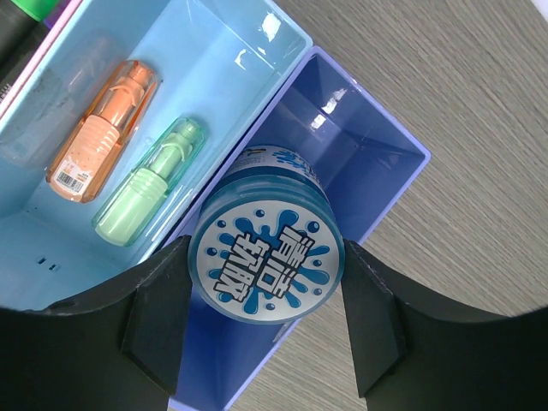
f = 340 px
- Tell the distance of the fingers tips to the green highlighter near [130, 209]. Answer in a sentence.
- I'd put it at 0.093 meters.
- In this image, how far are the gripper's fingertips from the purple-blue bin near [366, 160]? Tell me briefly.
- Estimated at 0.087 meters.
